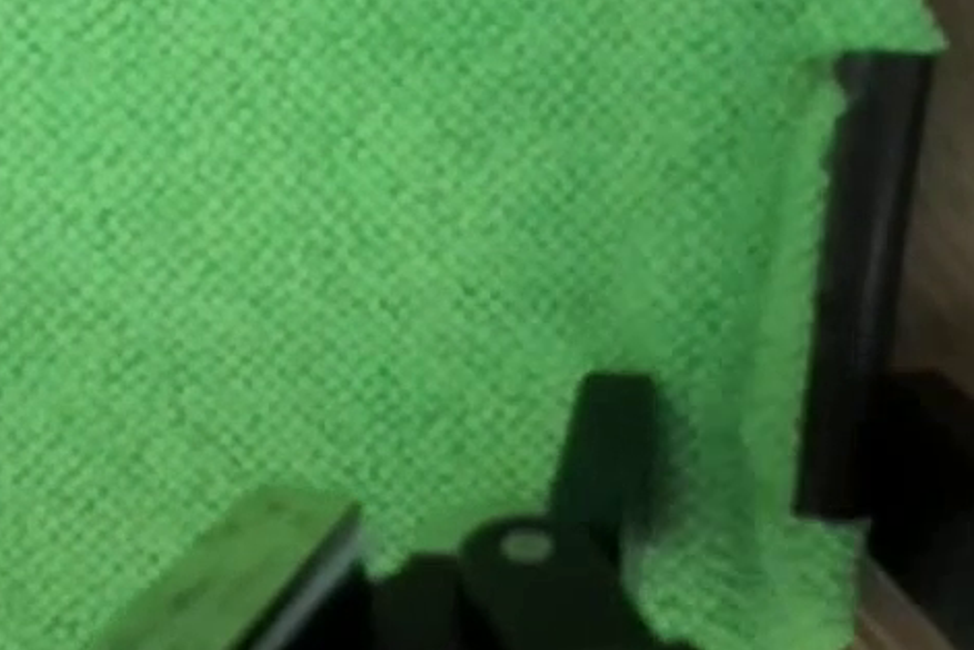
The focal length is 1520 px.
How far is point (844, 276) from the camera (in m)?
0.155
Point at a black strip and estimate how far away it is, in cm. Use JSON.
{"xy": [865, 288], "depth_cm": 15.5}
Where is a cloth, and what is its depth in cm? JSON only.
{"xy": [27, 81], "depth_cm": 15.5}
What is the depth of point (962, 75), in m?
0.167
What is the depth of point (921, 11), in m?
0.153
